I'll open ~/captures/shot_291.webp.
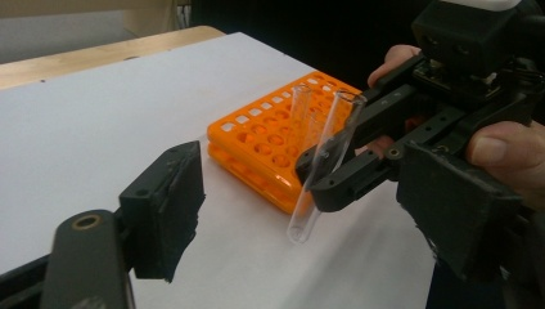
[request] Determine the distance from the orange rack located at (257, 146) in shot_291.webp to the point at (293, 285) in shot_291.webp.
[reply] ~13.1 centimetres
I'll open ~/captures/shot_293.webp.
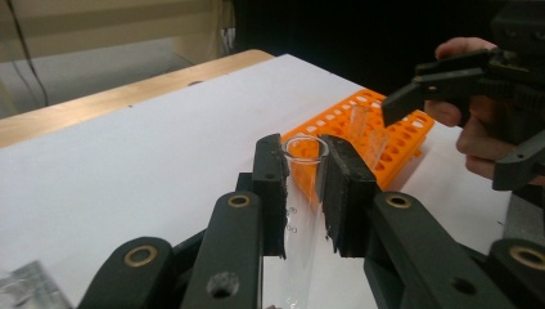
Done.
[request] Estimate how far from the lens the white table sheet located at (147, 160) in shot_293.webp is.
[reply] It's roughly 34.6 centimetres from the lens.
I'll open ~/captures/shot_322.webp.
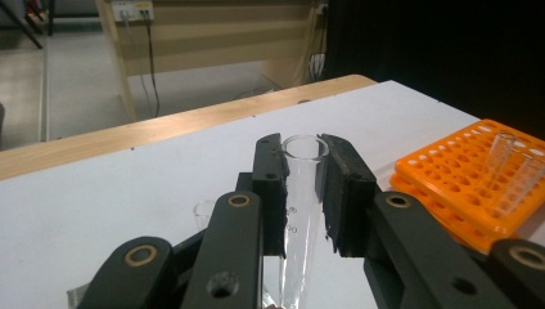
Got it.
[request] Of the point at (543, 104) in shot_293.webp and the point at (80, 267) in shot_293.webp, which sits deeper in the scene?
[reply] The point at (80, 267) in shot_293.webp is further away.
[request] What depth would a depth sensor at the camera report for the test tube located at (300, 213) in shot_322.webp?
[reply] The test tube located at (300, 213) in shot_322.webp sits about 9.9 centimetres away.
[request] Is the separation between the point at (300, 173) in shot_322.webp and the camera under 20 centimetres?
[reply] yes
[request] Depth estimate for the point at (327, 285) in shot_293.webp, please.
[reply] The point at (327, 285) in shot_293.webp sits about 25.3 centimetres away.
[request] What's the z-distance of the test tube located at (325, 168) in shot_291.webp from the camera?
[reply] That's 15.0 centimetres.
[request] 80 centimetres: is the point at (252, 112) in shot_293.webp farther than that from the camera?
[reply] no
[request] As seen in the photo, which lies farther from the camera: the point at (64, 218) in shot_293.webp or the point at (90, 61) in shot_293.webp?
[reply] My answer is the point at (90, 61) in shot_293.webp.
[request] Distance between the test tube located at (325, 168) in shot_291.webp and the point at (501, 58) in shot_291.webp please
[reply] Approximately 10.0 centimetres.
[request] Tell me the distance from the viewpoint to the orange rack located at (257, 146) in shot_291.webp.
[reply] The camera is 28.1 centimetres from the orange rack located at (257, 146) in shot_291.webp.
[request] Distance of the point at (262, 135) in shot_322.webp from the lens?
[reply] Somewhere near 44.3 centimetres.
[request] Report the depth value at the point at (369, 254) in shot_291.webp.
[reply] Approximately 27.0 centimetres.
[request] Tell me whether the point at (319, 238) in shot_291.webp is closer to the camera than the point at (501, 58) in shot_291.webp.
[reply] no
